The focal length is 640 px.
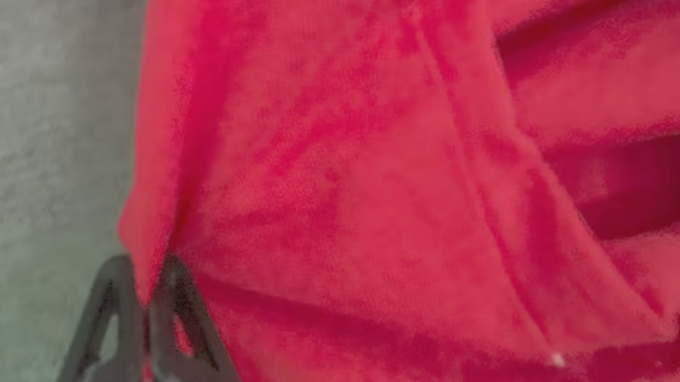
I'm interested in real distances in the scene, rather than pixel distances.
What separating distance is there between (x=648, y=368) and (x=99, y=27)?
115mm

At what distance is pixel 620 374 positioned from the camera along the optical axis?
4.98 inches

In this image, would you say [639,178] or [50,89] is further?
[639,178]

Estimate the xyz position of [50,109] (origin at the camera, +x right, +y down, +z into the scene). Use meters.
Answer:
(-0.050, -0.015, 0.104)

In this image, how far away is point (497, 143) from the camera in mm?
114

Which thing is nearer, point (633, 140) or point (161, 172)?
point (161, 172)

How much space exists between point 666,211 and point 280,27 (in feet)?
0.282

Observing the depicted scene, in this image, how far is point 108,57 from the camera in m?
0.109

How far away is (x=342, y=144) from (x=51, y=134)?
0.050 m

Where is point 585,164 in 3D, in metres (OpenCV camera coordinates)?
(0.044, -0.005, 0.135)

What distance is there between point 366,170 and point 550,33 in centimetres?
4.8

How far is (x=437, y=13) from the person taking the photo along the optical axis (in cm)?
11.2

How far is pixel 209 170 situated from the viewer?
0.328 ft

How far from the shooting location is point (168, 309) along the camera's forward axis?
0.088 metres

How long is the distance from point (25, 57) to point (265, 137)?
0.148 feet

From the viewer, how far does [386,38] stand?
11.0cm

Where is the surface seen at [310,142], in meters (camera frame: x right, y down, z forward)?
(-0.005, -0.008, 0.106)

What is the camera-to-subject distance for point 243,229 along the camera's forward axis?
0.338ft

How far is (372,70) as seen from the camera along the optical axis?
10.9 cm

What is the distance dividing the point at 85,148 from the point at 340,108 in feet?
0.144
